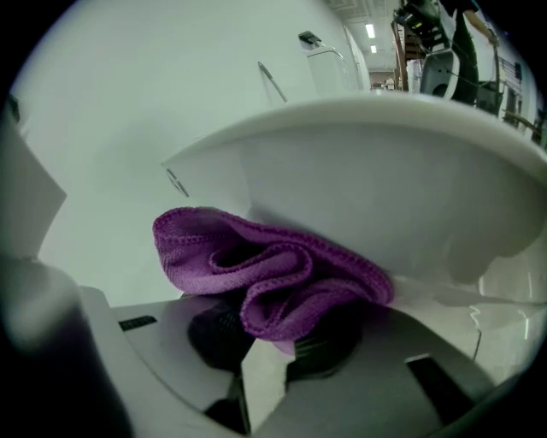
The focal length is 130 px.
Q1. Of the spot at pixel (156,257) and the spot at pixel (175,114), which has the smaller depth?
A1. The spot at pixel (175,114).

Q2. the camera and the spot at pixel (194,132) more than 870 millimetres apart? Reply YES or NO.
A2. NO.

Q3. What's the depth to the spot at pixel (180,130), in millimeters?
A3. 360 millimetres.

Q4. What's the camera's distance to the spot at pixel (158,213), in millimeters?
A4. 383 millimetres.

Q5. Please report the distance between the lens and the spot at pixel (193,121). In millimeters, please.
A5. 380 millimetres.

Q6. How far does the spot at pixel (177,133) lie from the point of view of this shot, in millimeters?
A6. 355 millimetres.

